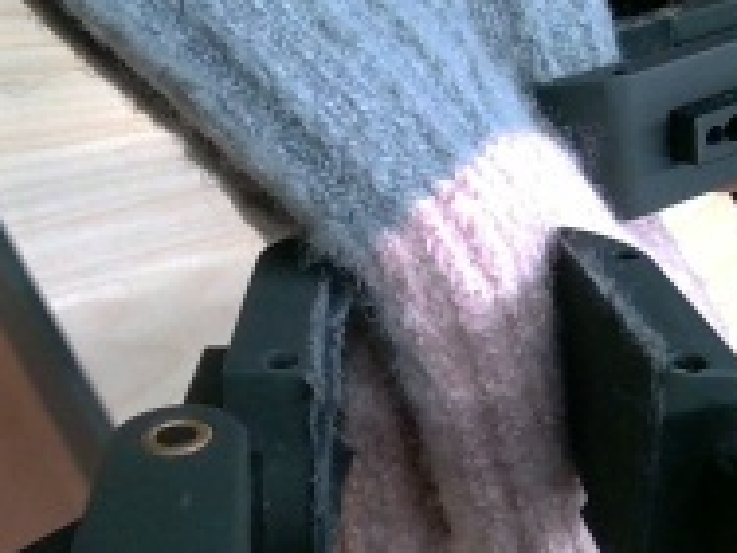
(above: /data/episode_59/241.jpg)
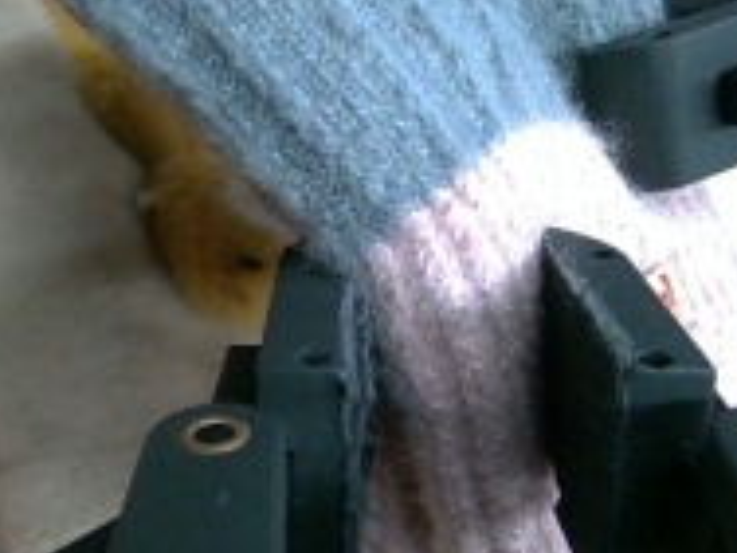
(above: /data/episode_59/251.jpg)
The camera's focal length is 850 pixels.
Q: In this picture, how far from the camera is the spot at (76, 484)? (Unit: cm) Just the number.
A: 16
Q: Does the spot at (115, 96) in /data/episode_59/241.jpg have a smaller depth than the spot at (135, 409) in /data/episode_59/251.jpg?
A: No.
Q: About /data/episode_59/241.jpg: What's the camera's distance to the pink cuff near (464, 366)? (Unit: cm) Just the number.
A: 9
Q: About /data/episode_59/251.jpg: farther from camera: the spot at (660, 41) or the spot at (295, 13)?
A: spot at (660, 41)
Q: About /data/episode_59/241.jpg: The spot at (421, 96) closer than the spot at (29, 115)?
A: Yes.
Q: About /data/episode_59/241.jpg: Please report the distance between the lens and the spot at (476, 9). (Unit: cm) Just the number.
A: 13
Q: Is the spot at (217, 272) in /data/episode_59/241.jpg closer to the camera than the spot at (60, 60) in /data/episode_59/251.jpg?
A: No.
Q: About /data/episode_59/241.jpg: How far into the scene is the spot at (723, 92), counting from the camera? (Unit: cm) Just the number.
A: 13
